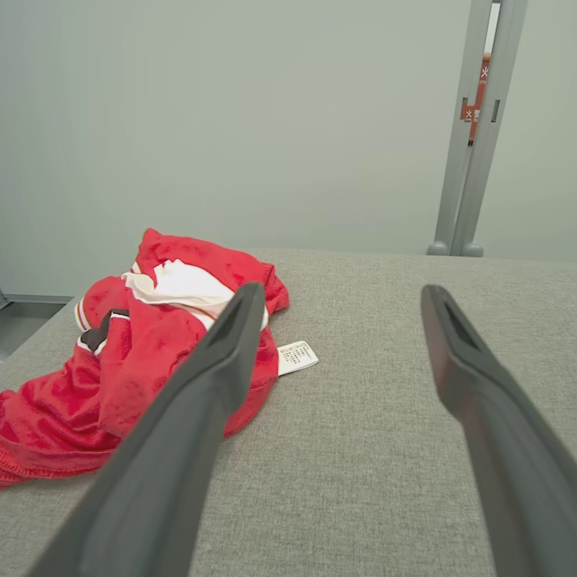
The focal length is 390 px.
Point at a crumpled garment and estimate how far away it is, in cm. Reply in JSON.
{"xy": [135, 361], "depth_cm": 19.8}
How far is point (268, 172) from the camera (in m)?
0.705
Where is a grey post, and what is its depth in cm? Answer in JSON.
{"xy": [475, 135], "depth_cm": 66.0}
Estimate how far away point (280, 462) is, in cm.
21.9
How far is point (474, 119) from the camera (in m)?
0.646
